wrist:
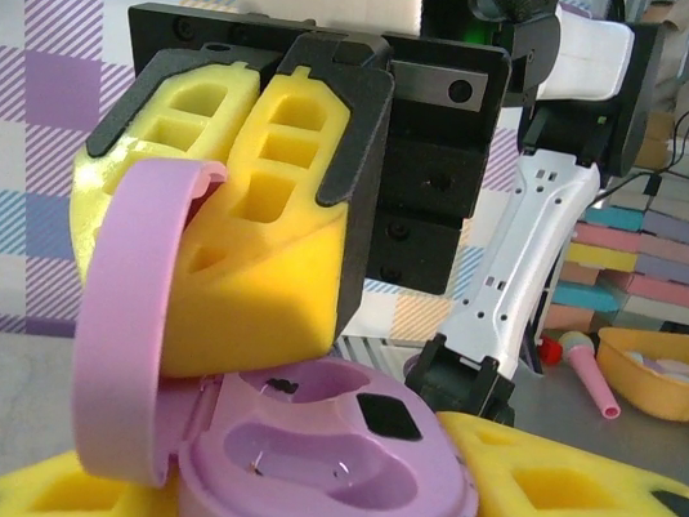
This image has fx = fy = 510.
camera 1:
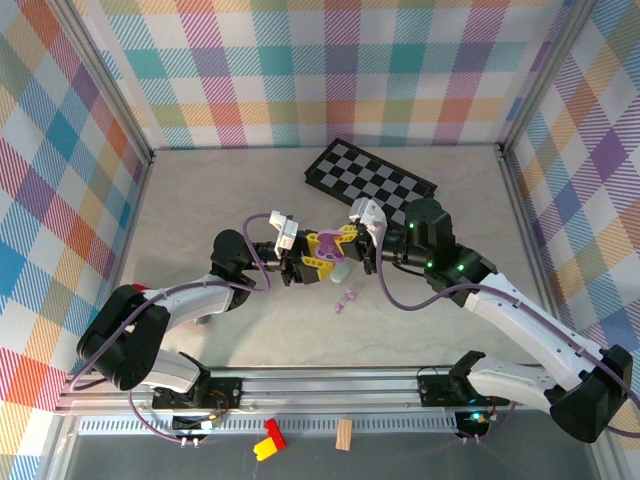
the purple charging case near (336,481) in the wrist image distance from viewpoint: 6.5 centimeters
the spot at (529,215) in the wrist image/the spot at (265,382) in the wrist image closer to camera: The spot at (265,382) in the wrist image
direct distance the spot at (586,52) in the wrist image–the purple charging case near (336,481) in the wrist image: 37.4 centimeters
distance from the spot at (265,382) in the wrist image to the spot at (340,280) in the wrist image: 2.2 centimeters
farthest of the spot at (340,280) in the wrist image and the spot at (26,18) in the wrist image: The spot at (26,18) in the wrist image
